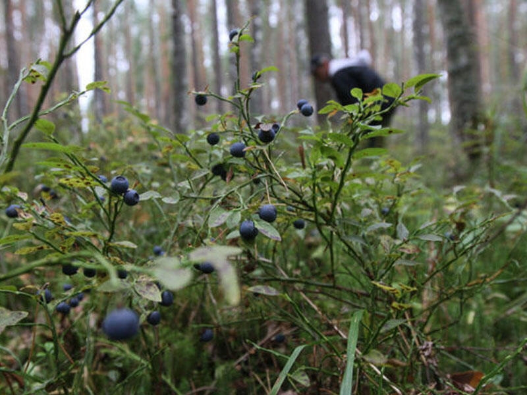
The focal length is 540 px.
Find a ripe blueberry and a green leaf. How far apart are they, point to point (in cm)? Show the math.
Ripe blueberry: pixel (121, 324), depth ≈ 11.8 cm
Green leaf: pixel (53, 147), depth ≈ 16.8 cm
Gap in the image plane ≈ 5.5 cm
Depth gap = 16.8 − 11.8 = 5.0 cm
Distance = √(gap in the image plane² + depth gap²) = √(5.5² + 5.0²) = 7.4 cm
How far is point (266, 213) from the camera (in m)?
0.17
